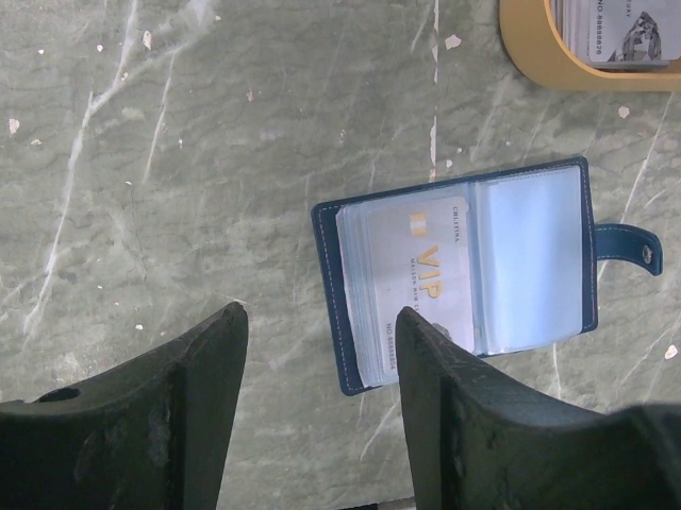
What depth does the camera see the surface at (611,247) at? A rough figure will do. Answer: 26 centimetres.
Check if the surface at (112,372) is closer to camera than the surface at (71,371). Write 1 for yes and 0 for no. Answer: 1
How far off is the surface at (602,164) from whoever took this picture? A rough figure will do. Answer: 26 centimetres.
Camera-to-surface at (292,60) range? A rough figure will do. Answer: 22 centimetres.
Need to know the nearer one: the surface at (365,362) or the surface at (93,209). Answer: The surface at (93,209).
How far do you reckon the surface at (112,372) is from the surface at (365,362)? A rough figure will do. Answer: 17 centimetres.
